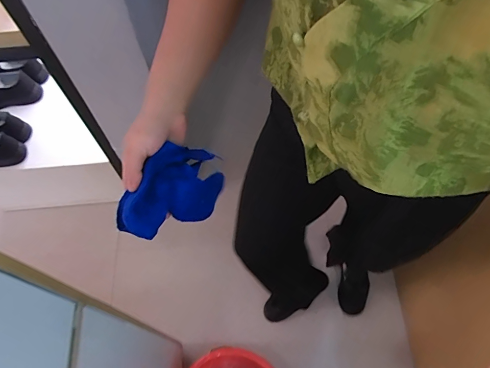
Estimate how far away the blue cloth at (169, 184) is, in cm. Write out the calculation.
Endpoints: (124, 191), (221, 191)
Real size ≈ 12.2 cm
Size in the image = 221 - 124 = 97 px
Focal length ≈ 360 px
Depth = focal length · real size / size in the image = 360 · 12.2 / 97 = 45.3 cm
